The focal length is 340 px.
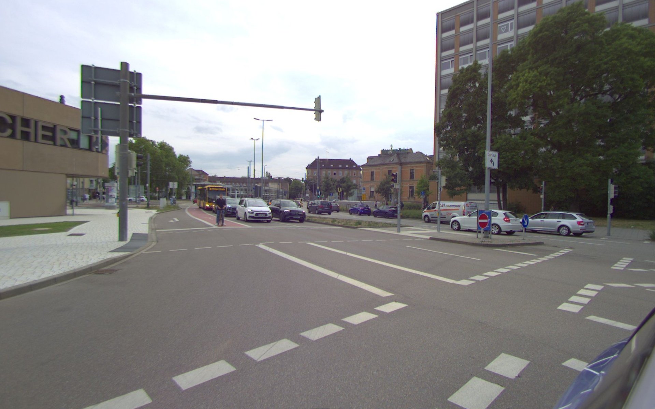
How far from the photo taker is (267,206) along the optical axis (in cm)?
2392

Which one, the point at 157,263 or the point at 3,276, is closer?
the point at 3,276

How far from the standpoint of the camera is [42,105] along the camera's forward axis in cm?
2197

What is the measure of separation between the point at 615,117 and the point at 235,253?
116ft

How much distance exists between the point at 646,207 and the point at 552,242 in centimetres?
2704

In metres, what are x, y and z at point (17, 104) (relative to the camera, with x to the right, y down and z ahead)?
(-18.52, -5.62, 20.53)

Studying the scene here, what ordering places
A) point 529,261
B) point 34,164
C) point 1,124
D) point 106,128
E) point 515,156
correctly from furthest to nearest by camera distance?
point 515,156 → point 34,164 → point 1,124 → point 106,128 → point 529,261

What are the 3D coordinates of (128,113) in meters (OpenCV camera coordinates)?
(-7.00, -3.02, 12.16)

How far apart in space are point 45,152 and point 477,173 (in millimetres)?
36863

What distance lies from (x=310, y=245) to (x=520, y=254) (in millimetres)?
6751

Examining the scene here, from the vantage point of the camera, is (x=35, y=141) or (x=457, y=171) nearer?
(x=35, y=141)

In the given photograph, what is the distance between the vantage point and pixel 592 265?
29.8 ft

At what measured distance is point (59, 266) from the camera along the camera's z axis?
710 cm

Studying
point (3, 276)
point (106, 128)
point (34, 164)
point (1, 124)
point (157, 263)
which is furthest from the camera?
point (34, 164)

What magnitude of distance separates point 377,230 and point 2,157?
22086 mm

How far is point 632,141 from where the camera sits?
2815cm

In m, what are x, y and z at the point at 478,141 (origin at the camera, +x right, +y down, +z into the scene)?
(15.53, -5.65, 33.90)

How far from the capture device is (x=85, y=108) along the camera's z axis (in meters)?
12.0

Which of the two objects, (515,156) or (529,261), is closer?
(529,261)

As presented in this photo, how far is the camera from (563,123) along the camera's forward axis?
2989 centimetres

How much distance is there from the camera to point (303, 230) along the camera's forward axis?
17046 mm

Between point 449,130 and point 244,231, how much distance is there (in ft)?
95.0

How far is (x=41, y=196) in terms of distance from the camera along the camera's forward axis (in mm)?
22017
